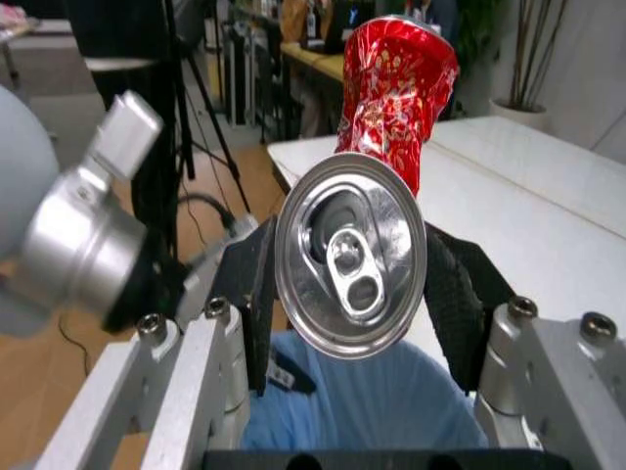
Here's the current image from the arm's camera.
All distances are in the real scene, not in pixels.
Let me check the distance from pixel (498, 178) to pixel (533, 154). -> 0.21 m.
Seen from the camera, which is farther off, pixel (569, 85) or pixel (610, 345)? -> Pixel (569, 85).
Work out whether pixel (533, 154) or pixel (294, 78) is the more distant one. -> Pixel (294, 78).
